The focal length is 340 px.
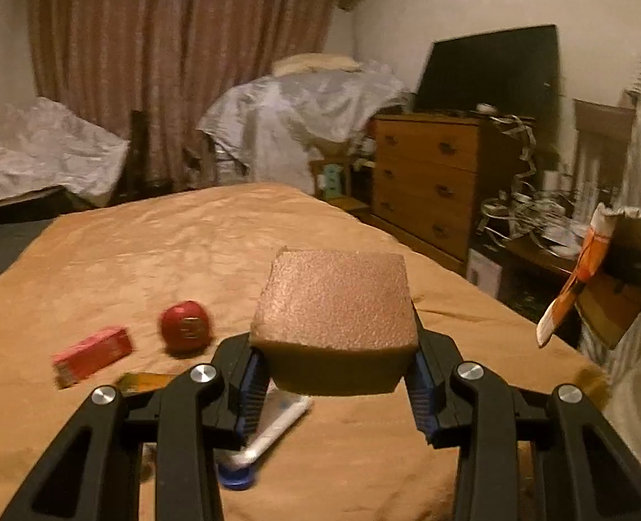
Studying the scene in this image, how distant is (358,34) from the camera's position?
2374mm

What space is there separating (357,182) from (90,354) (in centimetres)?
191.0

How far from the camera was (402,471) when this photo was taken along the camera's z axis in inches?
10.49

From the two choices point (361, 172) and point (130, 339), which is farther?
point (361, 172)

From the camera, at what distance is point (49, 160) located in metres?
1.490

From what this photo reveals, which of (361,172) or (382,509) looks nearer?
(382,509)

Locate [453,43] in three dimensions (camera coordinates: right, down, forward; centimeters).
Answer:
(73.9, -119.7, 152.0)

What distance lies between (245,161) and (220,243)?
4.464ft

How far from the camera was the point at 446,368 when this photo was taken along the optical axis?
0.254ft

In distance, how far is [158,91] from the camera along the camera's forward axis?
6.604 ft

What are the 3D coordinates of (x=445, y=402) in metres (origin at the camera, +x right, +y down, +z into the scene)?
(0.027, 0.032, 0.068)

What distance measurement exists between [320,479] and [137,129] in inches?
91.37

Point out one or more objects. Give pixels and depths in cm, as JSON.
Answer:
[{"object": "pink box", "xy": [93, 355], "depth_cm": 37.1}, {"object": "bed", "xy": [168, 259], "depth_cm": 73.8}, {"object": "pinkish sponge block", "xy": [336, 320], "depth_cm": 9.0}, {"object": "red ball", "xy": [186, 327], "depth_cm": 41.1}, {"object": "white tube", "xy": [274, 432], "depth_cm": 30.9}]

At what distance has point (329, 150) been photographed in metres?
2.027

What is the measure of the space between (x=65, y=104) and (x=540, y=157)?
2.953m

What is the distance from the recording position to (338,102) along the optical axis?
195.7 cm

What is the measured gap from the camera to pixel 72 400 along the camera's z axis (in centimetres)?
31.9

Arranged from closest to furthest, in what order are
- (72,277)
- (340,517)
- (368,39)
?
(340,517) → (72,277) → (368,39)
